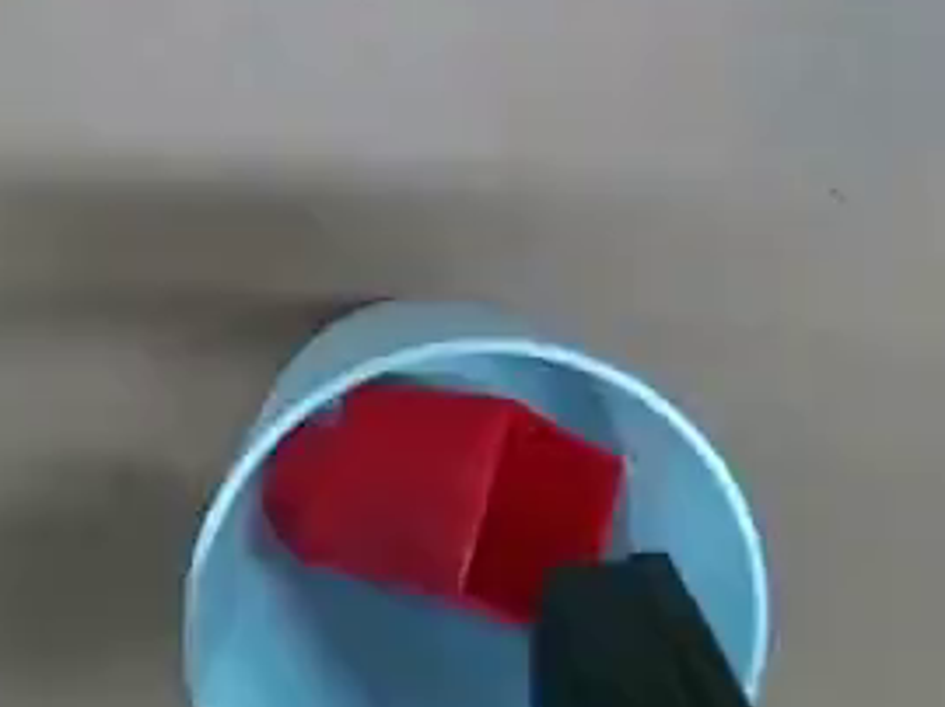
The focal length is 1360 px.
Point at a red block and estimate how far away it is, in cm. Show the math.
Location: (414, 488)
Opposite edges: (412, 589), (467, 394)
Size in the image = √((467 − 412)² + (589 − 394)²) = 203 px
Actual size ≈ 3.1 cm
Distance = focal length × actual size / size in the image = 1360 × 3.1 / 203 = 20.8 cm
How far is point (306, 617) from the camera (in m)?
0.225
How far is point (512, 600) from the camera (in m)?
0.204
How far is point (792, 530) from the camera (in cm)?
26.2
